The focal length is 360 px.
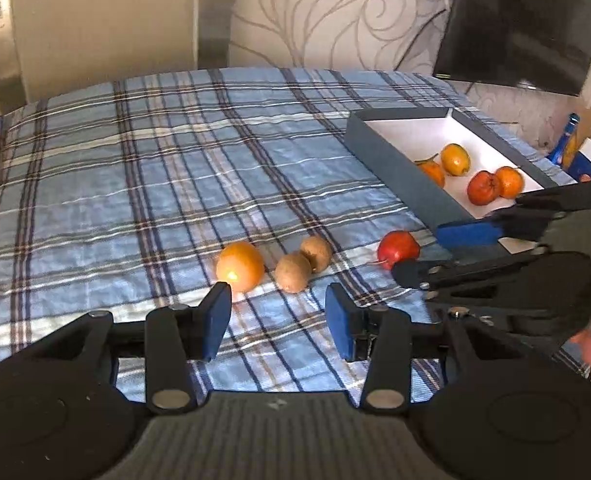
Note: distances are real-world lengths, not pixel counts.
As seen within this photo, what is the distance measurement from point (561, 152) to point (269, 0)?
46.35 inches

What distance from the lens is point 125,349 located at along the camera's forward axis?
0.084 m

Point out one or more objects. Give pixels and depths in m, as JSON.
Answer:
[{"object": "plaid tablecloth", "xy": [135, 174], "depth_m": 0.304}, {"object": "loose orange", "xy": [240, 266], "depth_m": 0.220}, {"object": "red apple", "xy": [398, 247], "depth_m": 0.251}, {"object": "box", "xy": [397, 164], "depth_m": 0.314}]

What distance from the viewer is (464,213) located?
0.837 feet

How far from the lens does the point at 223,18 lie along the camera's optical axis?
18.26 inches

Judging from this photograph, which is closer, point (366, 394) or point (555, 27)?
point (366, 394)

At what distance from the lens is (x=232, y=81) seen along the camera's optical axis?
1.420 ft

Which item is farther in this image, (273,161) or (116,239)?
(273,161)

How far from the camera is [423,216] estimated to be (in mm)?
301

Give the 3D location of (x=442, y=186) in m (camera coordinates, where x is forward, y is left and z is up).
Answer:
(0.317, -0.138, 0.048)

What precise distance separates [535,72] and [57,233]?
1172mm

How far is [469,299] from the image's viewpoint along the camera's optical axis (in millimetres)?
159

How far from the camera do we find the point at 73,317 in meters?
0.197

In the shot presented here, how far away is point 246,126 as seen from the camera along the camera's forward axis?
38.5 cm

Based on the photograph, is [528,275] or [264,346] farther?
[264,346]

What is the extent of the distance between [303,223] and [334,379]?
0.441 ft

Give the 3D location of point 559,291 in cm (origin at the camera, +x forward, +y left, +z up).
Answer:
(12.1, -11.1, -2.4)

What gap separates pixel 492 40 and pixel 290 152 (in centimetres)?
67.5
